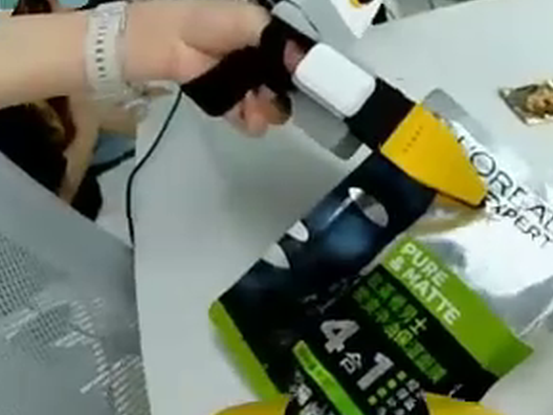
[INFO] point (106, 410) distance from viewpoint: 19.1 cm
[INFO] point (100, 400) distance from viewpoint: 19.5 cm
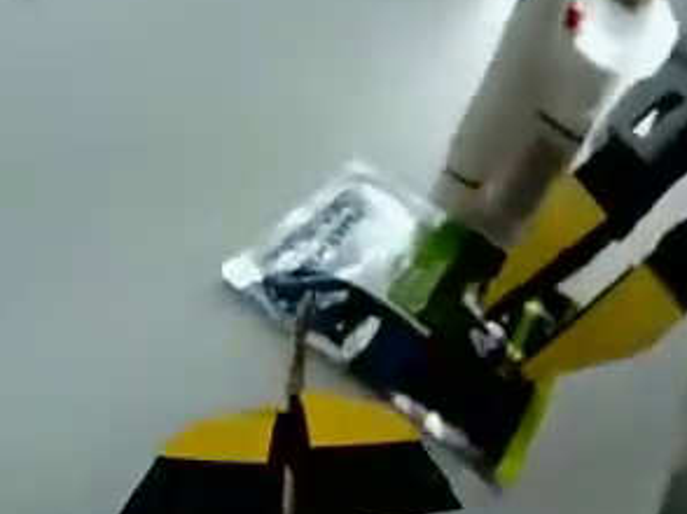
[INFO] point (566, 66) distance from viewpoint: 20.5 cm
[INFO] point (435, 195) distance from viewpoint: 27.6 cm
